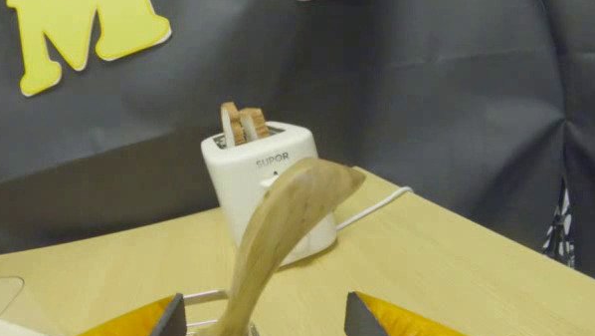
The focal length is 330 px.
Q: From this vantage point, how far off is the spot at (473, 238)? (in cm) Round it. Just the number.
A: 35
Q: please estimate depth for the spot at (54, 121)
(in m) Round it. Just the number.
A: 0.49
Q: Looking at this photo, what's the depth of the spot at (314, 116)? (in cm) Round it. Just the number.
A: 57
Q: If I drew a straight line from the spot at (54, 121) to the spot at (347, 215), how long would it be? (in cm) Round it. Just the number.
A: 56
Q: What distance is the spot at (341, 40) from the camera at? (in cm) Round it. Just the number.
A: 52
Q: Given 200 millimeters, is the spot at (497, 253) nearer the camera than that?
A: No
